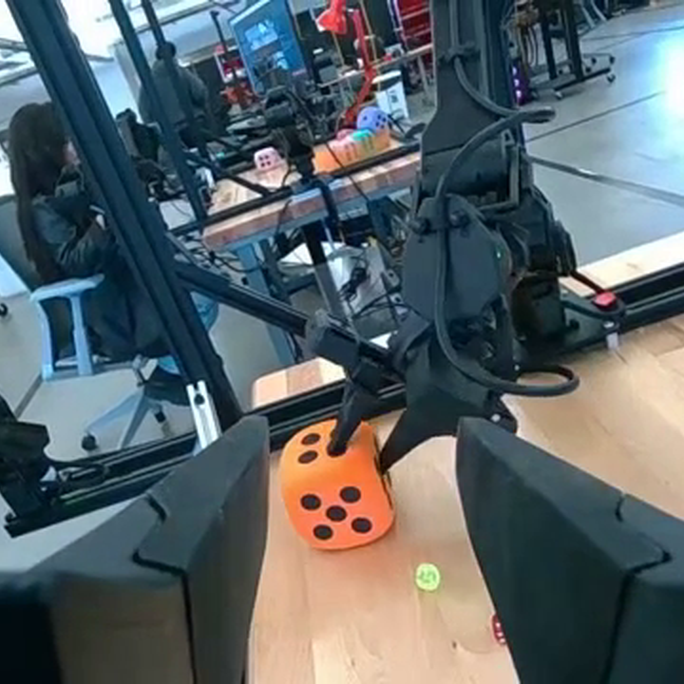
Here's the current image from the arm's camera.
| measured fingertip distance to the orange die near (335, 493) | 15.7 inches |
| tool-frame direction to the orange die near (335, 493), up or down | down |
